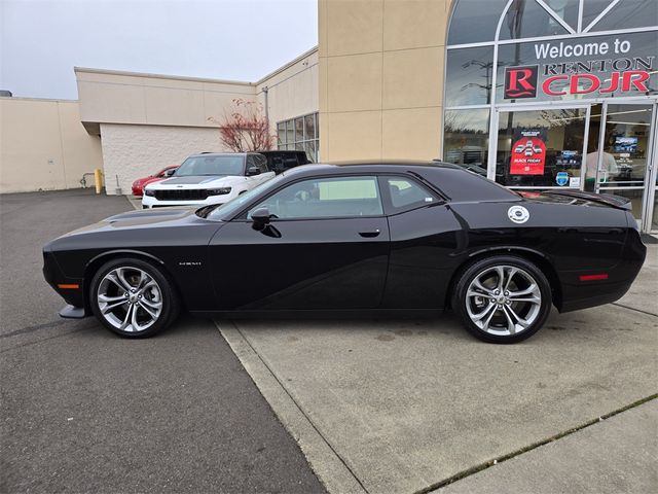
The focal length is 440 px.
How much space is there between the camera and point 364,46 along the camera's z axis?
9.09 metres

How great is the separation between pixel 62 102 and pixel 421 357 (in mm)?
30810

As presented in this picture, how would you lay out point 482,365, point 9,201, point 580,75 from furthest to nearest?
point 9,201 > point 580,75 > point 482,365

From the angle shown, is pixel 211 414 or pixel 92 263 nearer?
pixel 211 414

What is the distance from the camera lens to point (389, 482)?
84.9 inches

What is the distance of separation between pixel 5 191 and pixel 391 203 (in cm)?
3030

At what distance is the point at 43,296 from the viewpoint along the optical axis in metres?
5.27

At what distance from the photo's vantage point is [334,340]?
380cm

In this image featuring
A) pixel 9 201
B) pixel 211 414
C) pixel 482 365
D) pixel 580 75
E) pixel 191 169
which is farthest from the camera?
pixel 9 201

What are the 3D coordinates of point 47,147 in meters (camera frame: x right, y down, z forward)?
(-17.36, -6.13, 27.14)

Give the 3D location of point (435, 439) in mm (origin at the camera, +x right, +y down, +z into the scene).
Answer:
(599, 1084, 2473)

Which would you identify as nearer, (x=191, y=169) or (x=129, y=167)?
(x=191, y=169)

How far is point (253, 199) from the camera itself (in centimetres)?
393

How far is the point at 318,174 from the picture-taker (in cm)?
397

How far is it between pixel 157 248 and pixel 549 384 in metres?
3.23

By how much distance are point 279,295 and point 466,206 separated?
1776 millimetres

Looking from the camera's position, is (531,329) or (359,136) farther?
(359,136)

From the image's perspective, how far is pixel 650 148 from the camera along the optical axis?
7910 mm

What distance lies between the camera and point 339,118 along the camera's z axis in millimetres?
9547

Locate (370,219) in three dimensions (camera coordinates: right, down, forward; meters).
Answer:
(0.35, -0.23, 3.74)

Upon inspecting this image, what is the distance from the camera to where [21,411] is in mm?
2826

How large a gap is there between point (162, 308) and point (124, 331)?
1.36ft

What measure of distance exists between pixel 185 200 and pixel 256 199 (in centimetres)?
534
